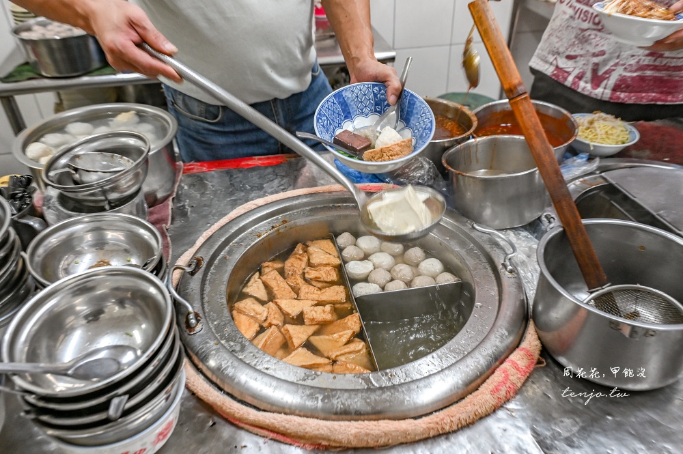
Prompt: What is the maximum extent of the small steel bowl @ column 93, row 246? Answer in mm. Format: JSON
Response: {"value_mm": 184}

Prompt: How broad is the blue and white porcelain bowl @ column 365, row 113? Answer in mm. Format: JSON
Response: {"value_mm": 194}

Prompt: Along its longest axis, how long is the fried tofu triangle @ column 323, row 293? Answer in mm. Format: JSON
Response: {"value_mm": 74}

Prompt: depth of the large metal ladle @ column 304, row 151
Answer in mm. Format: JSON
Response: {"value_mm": 745}

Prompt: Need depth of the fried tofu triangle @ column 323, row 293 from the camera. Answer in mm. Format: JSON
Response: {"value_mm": 847}

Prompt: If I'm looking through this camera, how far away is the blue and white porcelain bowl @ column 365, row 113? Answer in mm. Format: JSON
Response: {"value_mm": 902}

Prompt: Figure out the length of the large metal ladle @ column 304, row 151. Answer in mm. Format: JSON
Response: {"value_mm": 468}

